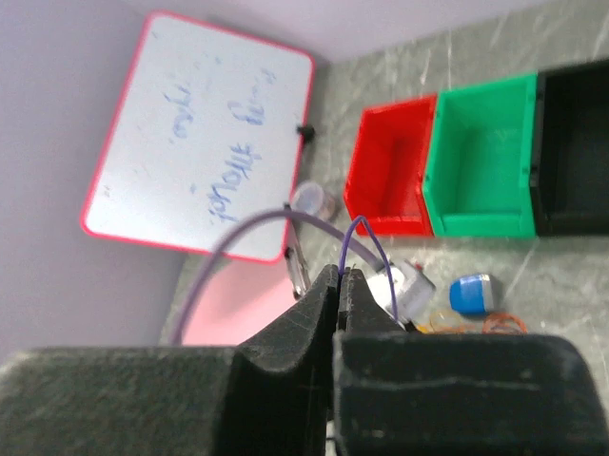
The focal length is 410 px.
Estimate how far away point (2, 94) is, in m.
0.651
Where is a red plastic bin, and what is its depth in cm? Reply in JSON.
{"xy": [390, 152], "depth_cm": 63.5}
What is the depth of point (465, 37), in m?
0.646
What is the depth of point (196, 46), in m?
0.729
